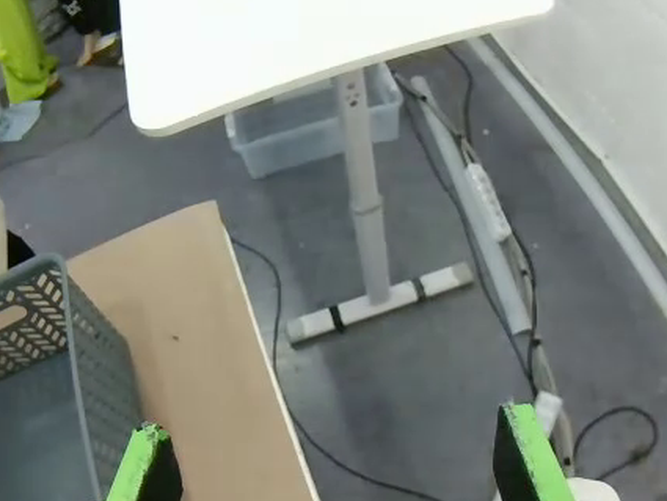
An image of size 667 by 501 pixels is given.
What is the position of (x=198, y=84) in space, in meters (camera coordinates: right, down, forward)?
(-0.182, -0.226, 0.736)

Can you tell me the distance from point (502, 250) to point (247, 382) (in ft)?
3.908

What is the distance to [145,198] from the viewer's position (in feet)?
6.017

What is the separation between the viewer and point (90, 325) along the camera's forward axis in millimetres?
433

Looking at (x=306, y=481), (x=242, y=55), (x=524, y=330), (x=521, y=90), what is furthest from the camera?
(x=521, y=90)

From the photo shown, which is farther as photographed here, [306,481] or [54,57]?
[54,57]

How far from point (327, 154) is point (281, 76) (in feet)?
3.558

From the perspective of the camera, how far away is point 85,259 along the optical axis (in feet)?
1.952

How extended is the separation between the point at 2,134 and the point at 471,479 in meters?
2.170

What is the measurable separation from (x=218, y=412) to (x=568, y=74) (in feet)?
4.351

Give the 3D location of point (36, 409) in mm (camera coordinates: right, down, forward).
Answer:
(-295, 151, 495)

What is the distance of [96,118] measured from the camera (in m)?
2.092

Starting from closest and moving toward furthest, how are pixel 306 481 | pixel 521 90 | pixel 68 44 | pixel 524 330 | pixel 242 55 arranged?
pixel 306 481
pixel 242 55
pixel 524 330
pixel 521 90
pixel 68 44

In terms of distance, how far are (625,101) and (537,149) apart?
558mm

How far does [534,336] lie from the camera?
4.503 ft

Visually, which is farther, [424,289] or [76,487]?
[424,289]

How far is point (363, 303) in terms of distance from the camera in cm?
145.3

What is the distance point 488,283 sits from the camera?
1.489 metres

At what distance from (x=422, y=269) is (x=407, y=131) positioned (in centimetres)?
56.7

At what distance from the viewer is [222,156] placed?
1903 millimetres

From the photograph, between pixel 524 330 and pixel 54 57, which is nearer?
pixel 524 330

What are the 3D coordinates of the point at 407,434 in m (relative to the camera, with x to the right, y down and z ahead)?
(0.172, 0.428, 1.276)

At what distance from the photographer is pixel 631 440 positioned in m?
1.183
